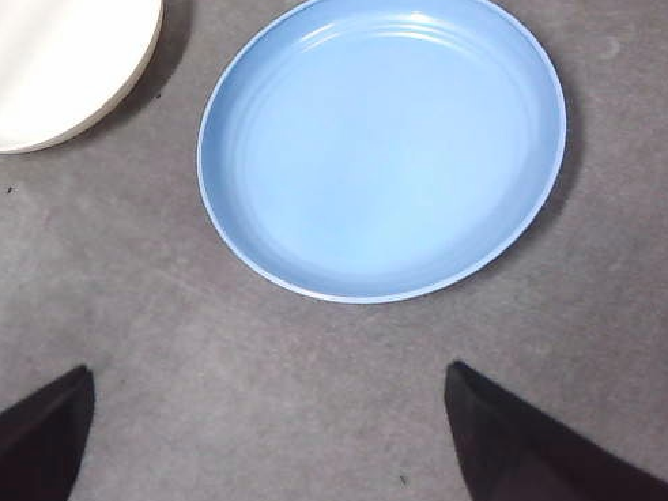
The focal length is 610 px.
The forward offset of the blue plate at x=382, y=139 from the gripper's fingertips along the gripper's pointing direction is 249 millimeters.
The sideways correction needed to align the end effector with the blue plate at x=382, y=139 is 66 millimeters to the right.
